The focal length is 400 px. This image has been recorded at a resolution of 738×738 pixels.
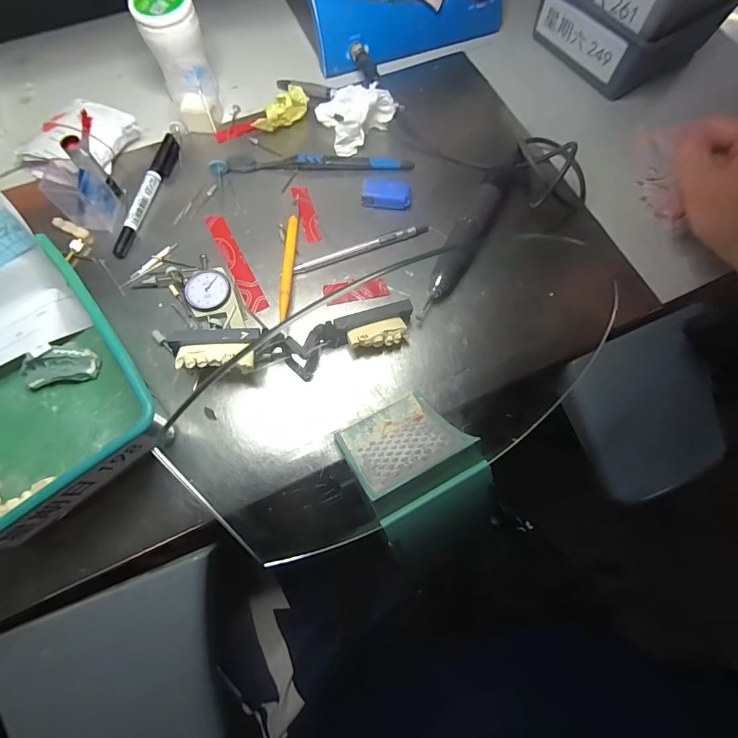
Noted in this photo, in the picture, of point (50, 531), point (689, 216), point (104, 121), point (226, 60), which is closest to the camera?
point (50, 531)

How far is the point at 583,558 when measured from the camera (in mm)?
376

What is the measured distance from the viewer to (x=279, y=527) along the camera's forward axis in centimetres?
40.9

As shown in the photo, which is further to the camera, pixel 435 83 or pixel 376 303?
pixel 435 83

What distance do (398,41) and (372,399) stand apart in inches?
15.88

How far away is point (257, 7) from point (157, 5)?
0.18 meters

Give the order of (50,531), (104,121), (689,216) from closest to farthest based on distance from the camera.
(50,531), (689,216), (104,121)

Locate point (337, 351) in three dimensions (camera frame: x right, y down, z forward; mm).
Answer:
(-26, -15, 330)

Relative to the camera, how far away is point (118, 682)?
29.0 cm

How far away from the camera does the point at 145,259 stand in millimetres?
359

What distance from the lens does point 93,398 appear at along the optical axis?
0.31 meters

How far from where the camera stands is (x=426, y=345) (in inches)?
13.12

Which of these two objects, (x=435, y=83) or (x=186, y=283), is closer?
(x=186, y=283)

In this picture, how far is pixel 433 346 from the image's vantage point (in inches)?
13.15

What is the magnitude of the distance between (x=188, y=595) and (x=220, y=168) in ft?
1.21

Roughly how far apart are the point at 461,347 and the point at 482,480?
170mm

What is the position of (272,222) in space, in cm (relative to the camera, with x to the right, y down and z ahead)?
(-9.0, -13.7, 37.1)

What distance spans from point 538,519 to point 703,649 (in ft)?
0.47

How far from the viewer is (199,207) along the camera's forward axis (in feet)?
1.23

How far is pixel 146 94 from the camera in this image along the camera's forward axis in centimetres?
43.5

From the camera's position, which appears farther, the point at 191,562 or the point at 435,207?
the point at 435,207

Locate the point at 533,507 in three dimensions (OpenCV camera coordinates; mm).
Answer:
(168, 142, 406)

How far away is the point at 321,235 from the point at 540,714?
1.518 ft
